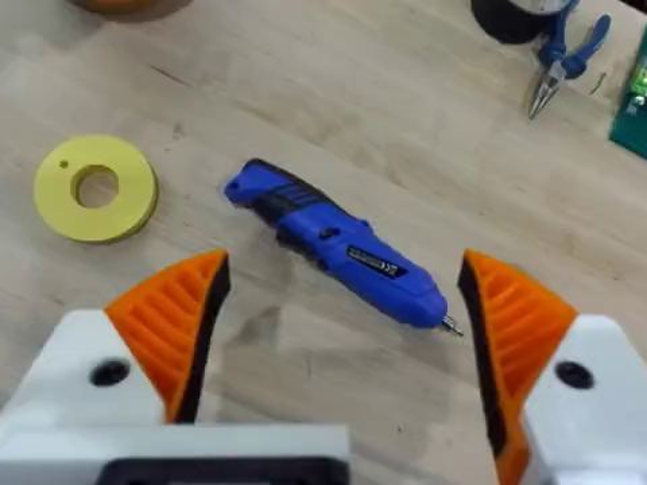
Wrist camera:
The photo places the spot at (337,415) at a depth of 40.3 cm.
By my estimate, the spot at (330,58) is 46.5 cm from the camera.
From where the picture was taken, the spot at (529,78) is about 49.7 cm away.
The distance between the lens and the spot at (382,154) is 45.4 cm.
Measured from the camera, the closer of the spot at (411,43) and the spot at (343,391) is the spot at (343,391).
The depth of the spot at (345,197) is 44.0 cm.
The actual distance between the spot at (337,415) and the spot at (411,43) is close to 35.5 cm.
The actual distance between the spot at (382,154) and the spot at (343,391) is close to 21.3 cm.
